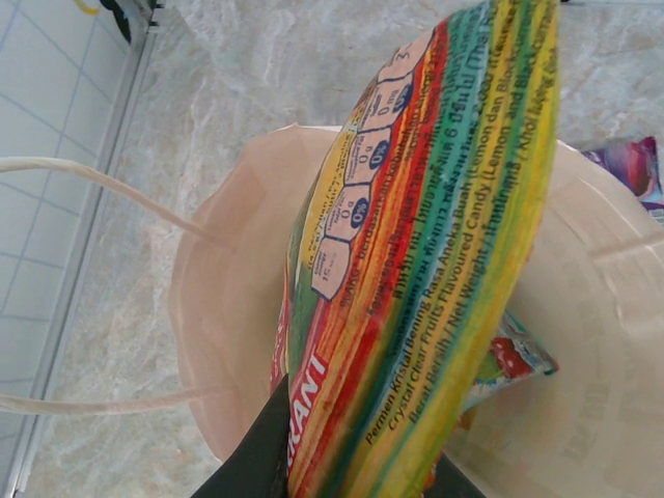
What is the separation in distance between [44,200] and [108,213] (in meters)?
0.072

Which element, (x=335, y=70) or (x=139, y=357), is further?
(x=335, y=70)

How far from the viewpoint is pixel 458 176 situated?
6.1cm

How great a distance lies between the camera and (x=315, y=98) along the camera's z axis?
48.6 centimetres

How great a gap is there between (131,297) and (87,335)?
6.4 cm

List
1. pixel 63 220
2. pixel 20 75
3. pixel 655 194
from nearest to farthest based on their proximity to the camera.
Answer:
1. pixel 655 194
2. pixel 20 75
3. pixel 63 220

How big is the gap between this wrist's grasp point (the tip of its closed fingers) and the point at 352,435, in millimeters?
30

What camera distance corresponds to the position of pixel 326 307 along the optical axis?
0.259 feet

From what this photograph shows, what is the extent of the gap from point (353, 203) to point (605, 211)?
14.1cm

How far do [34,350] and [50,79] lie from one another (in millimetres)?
318

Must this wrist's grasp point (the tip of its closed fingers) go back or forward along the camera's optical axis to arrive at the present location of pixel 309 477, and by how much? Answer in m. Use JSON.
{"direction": "back", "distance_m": 0.027}

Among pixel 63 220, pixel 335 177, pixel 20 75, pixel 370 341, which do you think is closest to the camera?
pixel 370 341

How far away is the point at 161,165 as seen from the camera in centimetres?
48.9

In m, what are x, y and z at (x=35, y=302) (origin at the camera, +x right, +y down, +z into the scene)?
(-0.349, 0.061, 0.475)

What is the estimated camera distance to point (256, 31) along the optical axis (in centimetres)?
51.9

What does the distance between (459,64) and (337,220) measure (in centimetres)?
3.7

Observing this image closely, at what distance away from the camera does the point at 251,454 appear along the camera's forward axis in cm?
5.9

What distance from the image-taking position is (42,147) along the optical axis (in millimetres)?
462

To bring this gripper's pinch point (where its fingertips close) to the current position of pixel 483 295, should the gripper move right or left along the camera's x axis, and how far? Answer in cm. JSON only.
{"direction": "right", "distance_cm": 2.0}

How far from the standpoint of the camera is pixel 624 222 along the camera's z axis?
16.6 cm

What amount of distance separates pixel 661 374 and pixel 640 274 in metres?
0.040

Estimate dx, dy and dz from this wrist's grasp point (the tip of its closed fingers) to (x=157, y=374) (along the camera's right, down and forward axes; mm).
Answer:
(-186, 98, 335)

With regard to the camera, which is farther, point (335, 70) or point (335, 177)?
point (335, 70)

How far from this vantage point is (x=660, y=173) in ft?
1.369

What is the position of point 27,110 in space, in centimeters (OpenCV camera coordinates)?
(-33.0, -15.3, 43.8)

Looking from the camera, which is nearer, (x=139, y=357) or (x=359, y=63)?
(x=139, y=357)

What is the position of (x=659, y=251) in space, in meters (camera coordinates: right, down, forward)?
(0.130, 0.000, 0.159)
